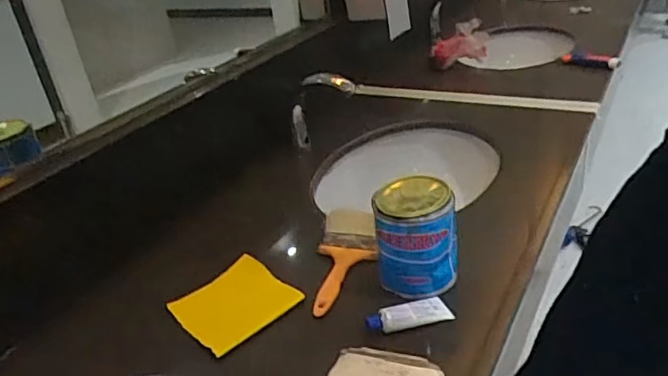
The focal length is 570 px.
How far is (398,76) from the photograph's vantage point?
1512 millimetres

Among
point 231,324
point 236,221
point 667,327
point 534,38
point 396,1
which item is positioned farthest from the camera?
point 534,38

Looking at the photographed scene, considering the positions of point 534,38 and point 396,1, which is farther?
point 534,38

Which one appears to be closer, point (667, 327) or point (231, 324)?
point (667, 327)

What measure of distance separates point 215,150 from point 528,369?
3.313 ft

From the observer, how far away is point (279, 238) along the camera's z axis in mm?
1372

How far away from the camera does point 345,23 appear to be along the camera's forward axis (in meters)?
1.310

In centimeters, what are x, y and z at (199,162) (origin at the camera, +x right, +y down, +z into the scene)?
(-30.3, -5.6, 127.0)

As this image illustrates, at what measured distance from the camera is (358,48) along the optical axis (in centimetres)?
138.4

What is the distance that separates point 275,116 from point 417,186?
59.0 cm

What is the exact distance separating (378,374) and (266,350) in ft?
0.500

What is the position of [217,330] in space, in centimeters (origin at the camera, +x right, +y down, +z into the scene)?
(-15.0, 18.4, 72.7)

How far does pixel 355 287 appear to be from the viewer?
0.791 m

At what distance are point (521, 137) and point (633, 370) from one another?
96.1 cm

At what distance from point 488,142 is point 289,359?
2.455 feet

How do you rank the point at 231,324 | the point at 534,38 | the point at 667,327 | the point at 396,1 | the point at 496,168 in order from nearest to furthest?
1. the point at 667,327
2. the point at 231,324
3. the point at 496,168
4. the point at 396,1
5. the point at 534,38

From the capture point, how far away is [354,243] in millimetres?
860

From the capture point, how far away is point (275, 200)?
1.349 metres

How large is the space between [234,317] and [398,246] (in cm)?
23.6

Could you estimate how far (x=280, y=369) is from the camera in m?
0.681

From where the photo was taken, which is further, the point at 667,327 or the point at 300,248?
the point at 300,248

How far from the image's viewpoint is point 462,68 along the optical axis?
1593 mm

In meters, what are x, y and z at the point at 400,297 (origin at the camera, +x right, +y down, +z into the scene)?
(0.090, 0.148, 0.763)
